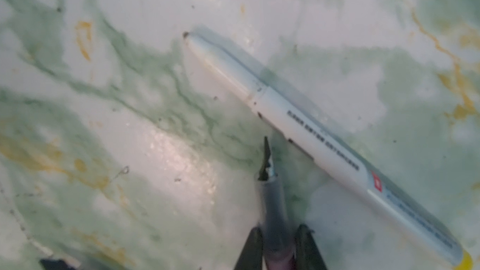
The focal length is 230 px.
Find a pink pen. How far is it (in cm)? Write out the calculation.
Position in the image: (274, 223)
Edges: (262, 231), (292, 228)
Apparent span = sqrt((292 - 262)**2 + (231 - 228)**2) = 30 px
Real span ~ 1.2 cm
Depth = focal length * real span / apparent span = 230 * 1.2 / 30 = 9.2 cm
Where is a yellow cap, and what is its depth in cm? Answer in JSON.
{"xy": [464, 267], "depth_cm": 8.8}
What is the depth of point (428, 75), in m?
0.083
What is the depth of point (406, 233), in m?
0.089
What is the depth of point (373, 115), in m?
0.086
